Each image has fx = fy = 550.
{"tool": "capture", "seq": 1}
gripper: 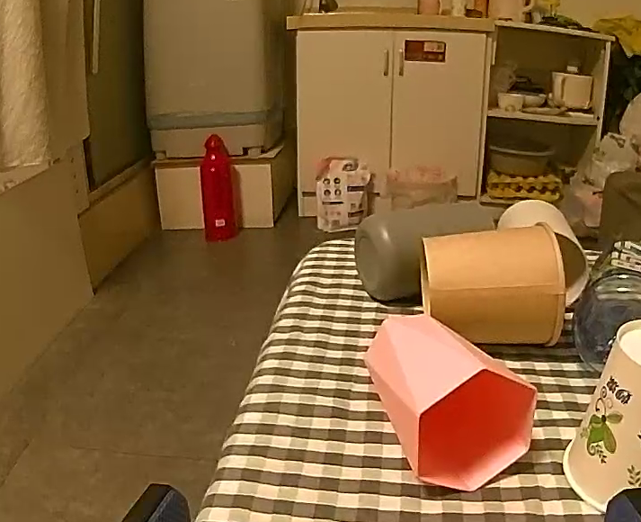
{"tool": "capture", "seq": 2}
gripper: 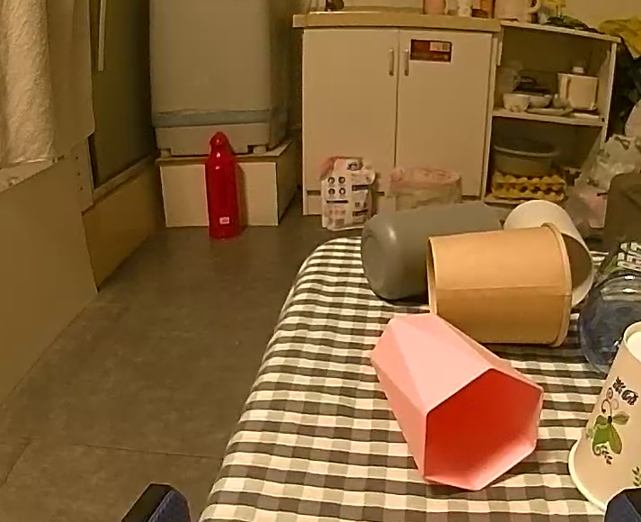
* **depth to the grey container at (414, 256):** 41.4 cm
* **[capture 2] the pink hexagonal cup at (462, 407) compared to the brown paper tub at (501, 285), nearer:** the pink hexagonal cup
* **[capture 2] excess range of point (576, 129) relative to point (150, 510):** 199.3 cm
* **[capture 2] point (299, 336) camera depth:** 38.9 cm
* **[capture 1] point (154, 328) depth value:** 145.8 cm
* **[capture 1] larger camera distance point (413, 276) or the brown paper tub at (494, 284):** point (413, 276)
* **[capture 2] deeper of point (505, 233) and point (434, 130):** point (434, 130)
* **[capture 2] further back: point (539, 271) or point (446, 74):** point (446, 74)
